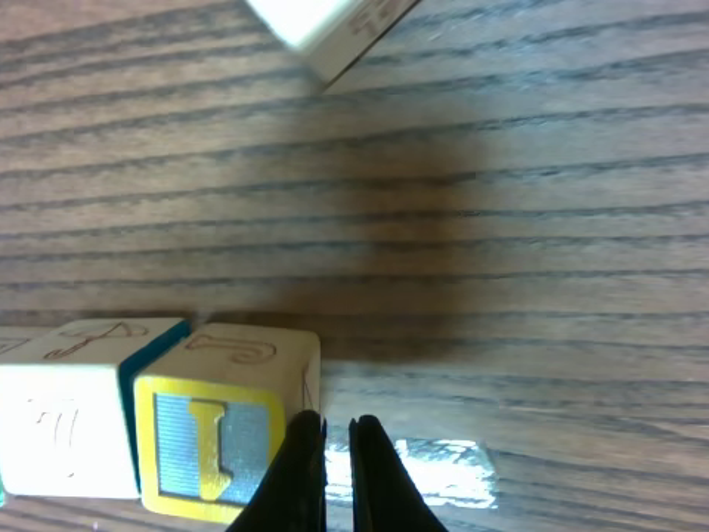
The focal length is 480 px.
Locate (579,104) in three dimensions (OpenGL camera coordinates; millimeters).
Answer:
(46, 33, -97)

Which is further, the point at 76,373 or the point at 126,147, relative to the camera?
the point at 126,147

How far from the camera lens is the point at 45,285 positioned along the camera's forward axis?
12.3cm

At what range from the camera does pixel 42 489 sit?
0.099 meters

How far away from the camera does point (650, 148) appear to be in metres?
0.097

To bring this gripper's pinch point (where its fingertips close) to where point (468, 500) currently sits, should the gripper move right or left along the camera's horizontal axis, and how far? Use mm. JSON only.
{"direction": "right", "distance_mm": 29}

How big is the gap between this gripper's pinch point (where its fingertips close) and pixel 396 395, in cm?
2.4

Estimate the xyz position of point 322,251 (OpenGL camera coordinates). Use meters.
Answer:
(-0.007, 0.003, -0.111)

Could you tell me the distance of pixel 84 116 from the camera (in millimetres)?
112

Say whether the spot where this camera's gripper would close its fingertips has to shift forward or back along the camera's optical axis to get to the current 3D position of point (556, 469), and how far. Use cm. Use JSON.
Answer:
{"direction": "forward", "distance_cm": 1.9}

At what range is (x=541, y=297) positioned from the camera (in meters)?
0.106

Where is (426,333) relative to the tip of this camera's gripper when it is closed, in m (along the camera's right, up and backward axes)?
(0.017, 0.019, -0.017)

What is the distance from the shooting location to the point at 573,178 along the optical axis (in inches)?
3.93

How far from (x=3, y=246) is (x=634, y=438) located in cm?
16.2

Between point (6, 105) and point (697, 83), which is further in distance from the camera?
point (6, 105)

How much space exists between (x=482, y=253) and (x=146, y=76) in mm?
85

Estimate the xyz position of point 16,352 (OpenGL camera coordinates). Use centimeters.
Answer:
(-7.0, -1.8, -9.9)

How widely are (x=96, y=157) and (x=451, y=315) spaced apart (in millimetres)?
91

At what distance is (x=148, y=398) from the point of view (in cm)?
9.0

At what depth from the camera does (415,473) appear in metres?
0.120

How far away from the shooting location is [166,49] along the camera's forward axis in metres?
0.106

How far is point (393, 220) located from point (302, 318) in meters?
0.032

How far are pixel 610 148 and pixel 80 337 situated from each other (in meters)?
0.121

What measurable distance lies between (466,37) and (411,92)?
0.049 ft
